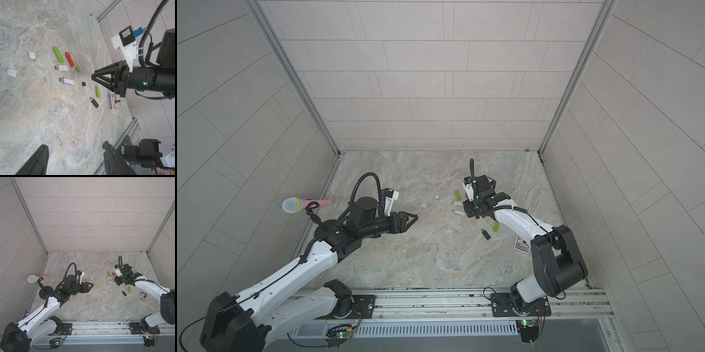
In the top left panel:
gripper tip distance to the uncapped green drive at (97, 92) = 36.3 cm.
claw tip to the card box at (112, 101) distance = 44.0 cm.
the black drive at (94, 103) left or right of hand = Right.
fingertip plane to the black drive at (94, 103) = 28.0 cm.
